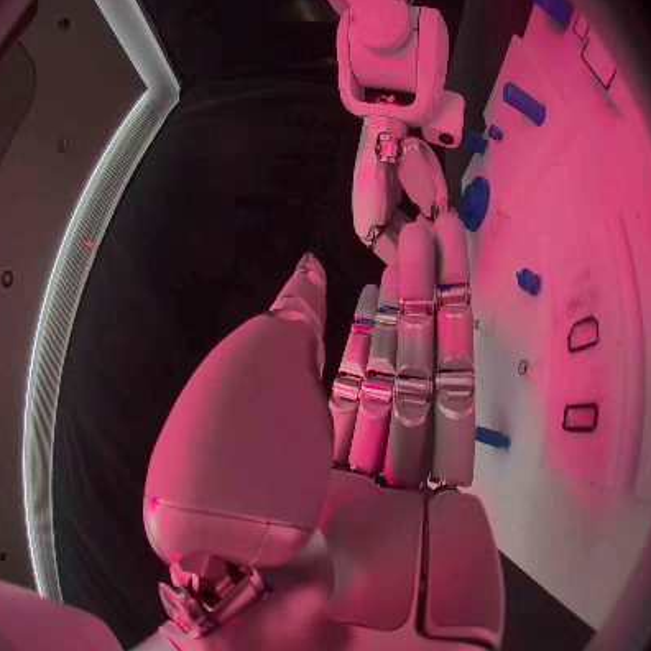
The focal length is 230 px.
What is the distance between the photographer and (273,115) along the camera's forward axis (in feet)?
2.873

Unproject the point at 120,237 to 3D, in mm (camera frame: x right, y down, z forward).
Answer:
(-1010, -374, 800)

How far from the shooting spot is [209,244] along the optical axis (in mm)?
764

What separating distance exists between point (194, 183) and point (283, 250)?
0.538 meters

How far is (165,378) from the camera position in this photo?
0.676m

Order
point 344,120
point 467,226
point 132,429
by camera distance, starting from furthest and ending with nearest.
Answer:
point 344,120 → point 132,429 → point 467,226

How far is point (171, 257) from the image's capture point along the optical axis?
761 mm

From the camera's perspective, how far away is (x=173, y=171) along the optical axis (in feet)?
2.800

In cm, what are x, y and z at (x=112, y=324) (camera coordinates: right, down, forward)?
(-93.7, -1.6, 71.5)

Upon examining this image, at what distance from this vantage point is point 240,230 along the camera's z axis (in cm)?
76.8

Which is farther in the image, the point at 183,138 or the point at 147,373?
the point at 183,138

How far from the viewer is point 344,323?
0.694 meters

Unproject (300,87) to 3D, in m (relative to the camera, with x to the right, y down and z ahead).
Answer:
(-0.104, -0.972, 0.905)

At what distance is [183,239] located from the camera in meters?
0.774

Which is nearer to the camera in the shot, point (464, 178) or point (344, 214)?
point (464, 178)

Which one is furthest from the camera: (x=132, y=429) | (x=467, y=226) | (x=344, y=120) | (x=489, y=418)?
(x=344, y=120)

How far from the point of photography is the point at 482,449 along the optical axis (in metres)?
0.165

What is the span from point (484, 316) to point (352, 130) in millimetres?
904

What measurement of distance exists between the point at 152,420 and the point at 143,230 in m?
0.688

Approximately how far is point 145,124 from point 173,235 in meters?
0.844

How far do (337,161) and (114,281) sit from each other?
3.580 ft

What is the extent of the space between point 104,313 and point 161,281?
384 millimetres
